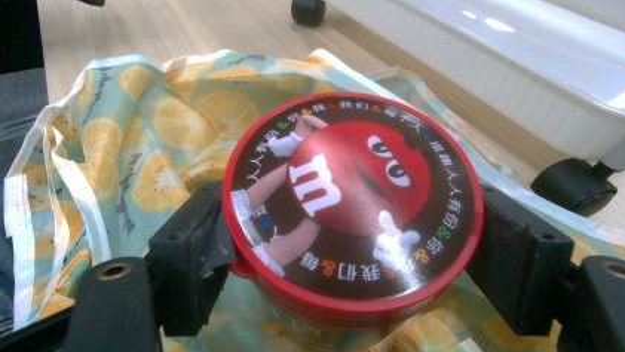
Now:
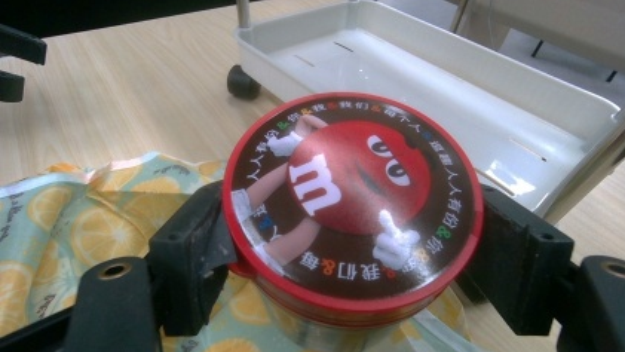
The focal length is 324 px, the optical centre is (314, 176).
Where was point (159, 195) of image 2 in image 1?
[234, 80]
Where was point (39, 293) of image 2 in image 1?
[127, 152]
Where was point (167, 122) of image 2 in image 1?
[231, 43]
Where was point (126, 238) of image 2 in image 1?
[199, 128]
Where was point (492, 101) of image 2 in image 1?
[587, 26]
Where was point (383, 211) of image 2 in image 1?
moved
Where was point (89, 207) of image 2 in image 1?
[166, 96]
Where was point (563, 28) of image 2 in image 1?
out of view
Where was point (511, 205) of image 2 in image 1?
on the gripper
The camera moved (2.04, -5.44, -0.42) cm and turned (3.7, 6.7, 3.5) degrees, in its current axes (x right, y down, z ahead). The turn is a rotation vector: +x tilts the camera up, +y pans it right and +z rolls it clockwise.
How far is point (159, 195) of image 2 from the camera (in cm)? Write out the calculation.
Match in image 1: (234, 80)
Lens distortion: small
Corrected for the turn = (234, 80) rotated by (-3.7, -6.7, -3.5) degrees = (189, 106)
Shift in y = 106 - 195 = -89 px
Pixels from centre = 106 - 176 = -70 px
Depth = (focal length * move down - pixels from centre * move ahead) / shift = (324 * (-5.44) - (-70) * (-0.42)) / (-89) = (-1762.56 - 29.4) / (-89) = -1791.96 / (-89) = 20.1 cm
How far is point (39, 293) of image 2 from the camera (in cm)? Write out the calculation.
Match in image 1: (127, 152)
Lens distortion: small
Corrected for the turn = (127, 152) rotated by (-3.7, -6.7, -3.5) degrees = (72, 185)
Shift in y = 185 - 293 = -108 px
Pixels from centre = 185 - 176 = 9 px
Depth = (focal length * move down - pixels from centre * move ahead) / shift = (324 * (-5.44) - 9 * (-0.42)) / (-108) = (-1762.56 - (-3.78)) / (-108) = -1758.78 / (-108) = 16.3 cm
